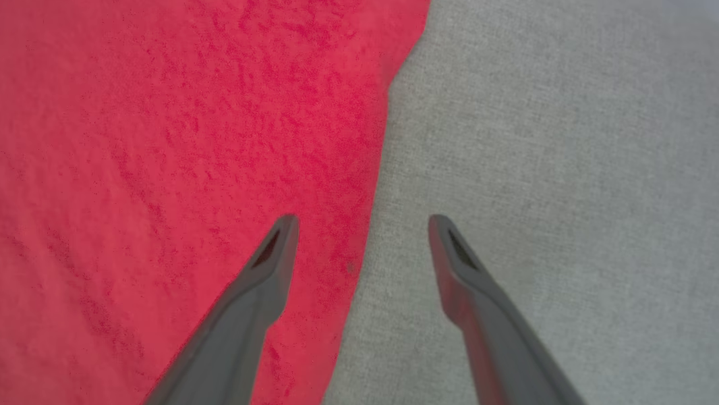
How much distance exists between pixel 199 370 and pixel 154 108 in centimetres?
14.7

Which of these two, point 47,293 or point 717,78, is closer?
point 47,293

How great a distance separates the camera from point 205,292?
6.55 inches

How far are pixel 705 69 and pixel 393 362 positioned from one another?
0.252m

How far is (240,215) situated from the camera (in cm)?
16.6

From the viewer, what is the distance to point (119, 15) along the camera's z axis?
160 mm

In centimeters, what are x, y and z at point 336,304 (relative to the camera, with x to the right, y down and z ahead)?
(-1.2, 5.3, 17.1)

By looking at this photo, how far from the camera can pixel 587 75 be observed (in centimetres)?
17.9

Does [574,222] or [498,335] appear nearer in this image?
[498,335]

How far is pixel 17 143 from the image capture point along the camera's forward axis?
158mm

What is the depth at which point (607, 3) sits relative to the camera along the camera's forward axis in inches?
7.19

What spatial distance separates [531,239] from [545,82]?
8.5 cm

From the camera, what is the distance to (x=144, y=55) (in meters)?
0.161

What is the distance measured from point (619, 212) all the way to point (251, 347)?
0.668ft

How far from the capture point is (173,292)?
166 millimetres

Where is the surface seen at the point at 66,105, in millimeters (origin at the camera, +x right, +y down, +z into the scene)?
(-147, -49, 159)

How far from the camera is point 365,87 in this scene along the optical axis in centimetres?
16.3

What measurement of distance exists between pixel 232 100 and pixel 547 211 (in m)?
0.176

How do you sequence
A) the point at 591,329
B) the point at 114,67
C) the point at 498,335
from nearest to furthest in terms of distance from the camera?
1. the point at 498,335
2. the point at 114,67
3. the point at 591,329

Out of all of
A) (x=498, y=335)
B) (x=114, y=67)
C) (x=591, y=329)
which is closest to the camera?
(x=498, y=335)

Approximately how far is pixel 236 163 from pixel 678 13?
0.890 feet

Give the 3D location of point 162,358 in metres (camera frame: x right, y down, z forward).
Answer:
(-0.104, 0.082, 0.169)
